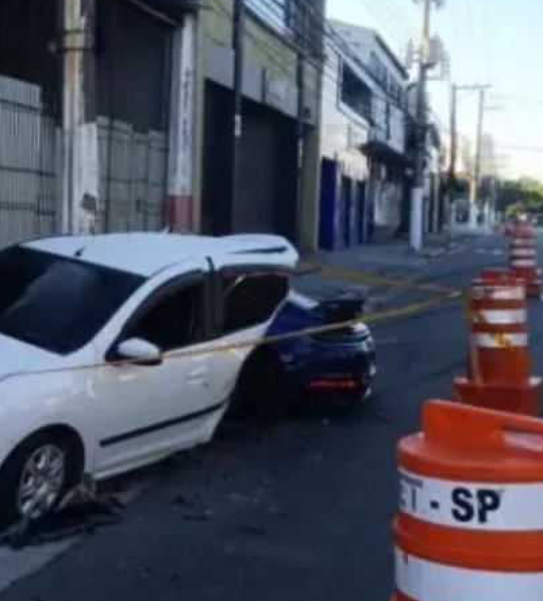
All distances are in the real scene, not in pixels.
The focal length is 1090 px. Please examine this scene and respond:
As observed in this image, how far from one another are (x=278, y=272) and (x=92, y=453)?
2.58 m

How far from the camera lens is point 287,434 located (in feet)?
28.2

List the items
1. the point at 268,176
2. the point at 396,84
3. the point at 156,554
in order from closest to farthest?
the point at 156,554, the point at 268,176, the point at 396,84

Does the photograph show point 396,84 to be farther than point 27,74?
Yes

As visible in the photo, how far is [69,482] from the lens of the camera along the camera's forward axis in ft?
20.2

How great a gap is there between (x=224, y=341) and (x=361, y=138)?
113 feet

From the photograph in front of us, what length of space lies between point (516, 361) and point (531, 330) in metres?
7.58

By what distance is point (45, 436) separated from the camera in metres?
5.90

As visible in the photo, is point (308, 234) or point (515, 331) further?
point (308, 234)

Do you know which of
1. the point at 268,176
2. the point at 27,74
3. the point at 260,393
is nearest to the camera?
the point at 260,393

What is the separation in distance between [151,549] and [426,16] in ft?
133

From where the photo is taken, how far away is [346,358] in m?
9.03

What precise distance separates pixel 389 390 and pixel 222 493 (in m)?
4.26

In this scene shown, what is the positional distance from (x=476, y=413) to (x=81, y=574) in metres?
2.98

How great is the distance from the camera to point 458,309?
749 inches

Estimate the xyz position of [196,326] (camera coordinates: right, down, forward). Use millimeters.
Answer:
(-501, 171, 7265)

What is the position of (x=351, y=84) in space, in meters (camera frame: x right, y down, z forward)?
(3.05, -8.21, 41.28)

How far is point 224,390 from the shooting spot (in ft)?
24.8

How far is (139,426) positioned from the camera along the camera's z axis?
663 cm

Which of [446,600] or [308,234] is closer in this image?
[446,600]

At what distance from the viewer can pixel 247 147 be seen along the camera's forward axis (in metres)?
28.0

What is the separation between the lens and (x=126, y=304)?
6673mm

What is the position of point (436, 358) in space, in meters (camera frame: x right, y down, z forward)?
(2.00, 0.70, 13.14)
